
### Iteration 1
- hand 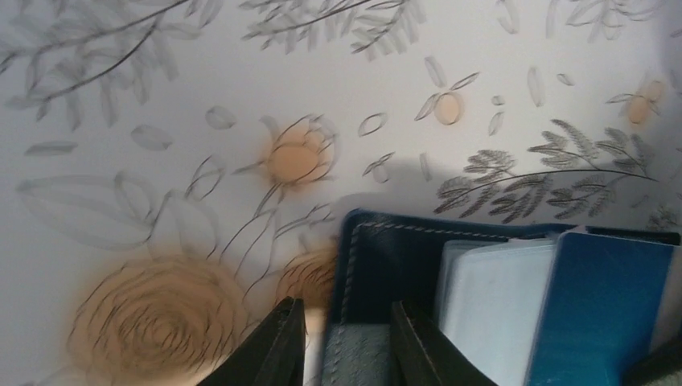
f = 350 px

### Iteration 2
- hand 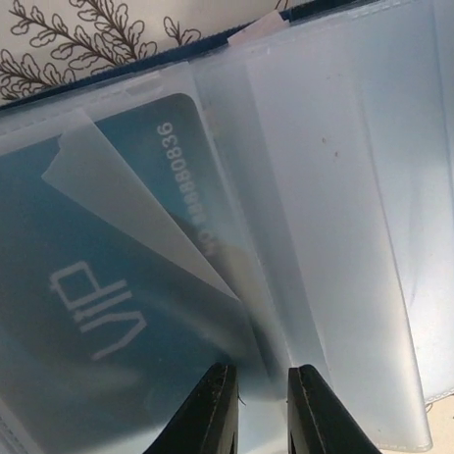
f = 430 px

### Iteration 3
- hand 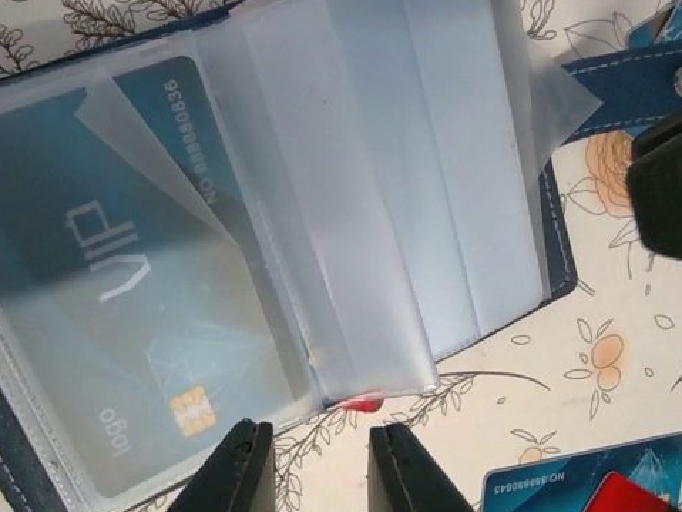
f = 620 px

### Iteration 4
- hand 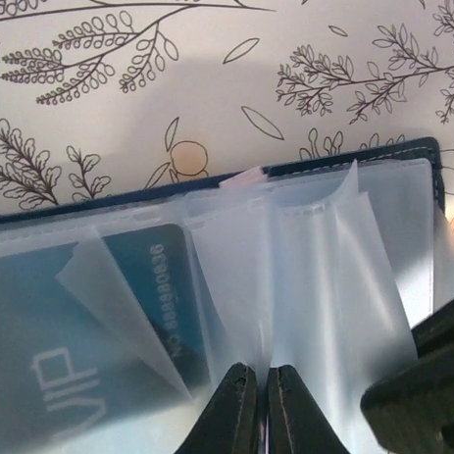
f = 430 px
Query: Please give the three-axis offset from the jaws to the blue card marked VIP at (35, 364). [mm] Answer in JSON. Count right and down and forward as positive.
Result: {"right_mm": -51, "down_mm": -5, "forward_mm": 0}
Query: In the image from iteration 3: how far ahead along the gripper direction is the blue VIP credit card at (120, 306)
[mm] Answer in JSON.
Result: {"result_mm": 39}
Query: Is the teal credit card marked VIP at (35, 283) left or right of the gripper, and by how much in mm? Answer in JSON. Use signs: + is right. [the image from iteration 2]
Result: {"right_mm": -40}
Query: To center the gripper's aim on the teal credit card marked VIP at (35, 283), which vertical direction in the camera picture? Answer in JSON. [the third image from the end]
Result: {"result": "up"}
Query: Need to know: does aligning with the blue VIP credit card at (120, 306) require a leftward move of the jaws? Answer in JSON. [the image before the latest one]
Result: {"result": true}
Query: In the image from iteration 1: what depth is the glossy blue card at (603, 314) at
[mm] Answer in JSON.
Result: {"result_mm": 112}
